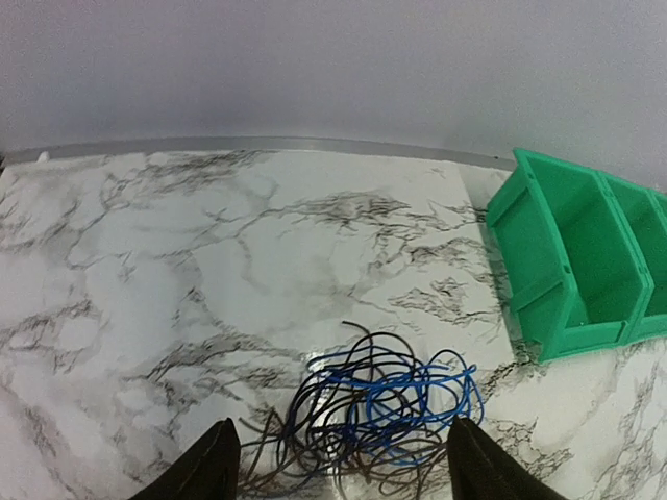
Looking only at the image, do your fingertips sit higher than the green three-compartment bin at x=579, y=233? no
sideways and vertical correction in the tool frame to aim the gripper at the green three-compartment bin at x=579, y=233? right 255mm / down 22mm
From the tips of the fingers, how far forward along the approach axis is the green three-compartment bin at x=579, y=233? 237mm
